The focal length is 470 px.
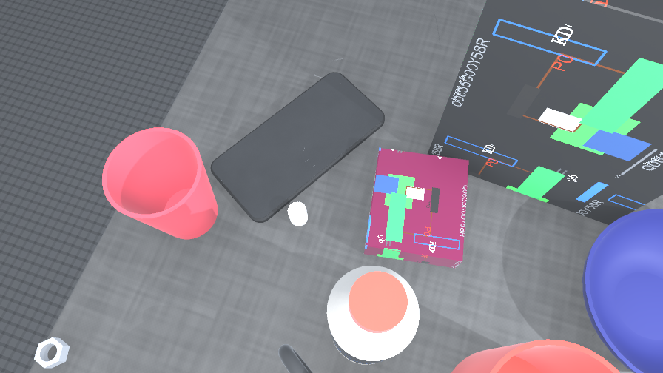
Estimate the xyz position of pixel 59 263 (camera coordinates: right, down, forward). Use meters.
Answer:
(-0.626, 0.176, 1.074)

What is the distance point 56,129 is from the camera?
120.8cm

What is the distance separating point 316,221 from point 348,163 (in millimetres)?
62

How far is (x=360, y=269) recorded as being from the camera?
0.931 feet

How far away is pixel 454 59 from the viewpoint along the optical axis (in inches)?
18.18

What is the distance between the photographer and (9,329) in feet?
3.348

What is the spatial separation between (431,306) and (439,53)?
0.813 feet

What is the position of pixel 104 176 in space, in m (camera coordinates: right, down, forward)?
(-0.158, -0.007, 0.324)

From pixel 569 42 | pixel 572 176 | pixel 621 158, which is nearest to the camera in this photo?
pixel 569 42

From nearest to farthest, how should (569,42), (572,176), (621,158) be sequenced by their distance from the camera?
(569,42)
(621,158)
(572,176)

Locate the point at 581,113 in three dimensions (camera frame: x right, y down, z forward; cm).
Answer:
(15.5, -4.5, 28.9)

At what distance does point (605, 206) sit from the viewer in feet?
1.219

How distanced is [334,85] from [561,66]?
0.223 m

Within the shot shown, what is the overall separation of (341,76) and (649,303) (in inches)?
12.62

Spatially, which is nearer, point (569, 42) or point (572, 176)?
point (569, 42)

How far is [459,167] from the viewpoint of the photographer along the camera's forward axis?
388mm

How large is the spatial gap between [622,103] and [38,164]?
1.275 meters

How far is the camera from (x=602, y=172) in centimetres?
33.4

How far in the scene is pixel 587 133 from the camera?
303mm

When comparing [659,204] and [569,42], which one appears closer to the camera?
[569,42]

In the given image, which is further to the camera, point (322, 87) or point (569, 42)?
point (322, 87)

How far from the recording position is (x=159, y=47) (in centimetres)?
130.0

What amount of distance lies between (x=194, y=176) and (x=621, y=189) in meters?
0.331
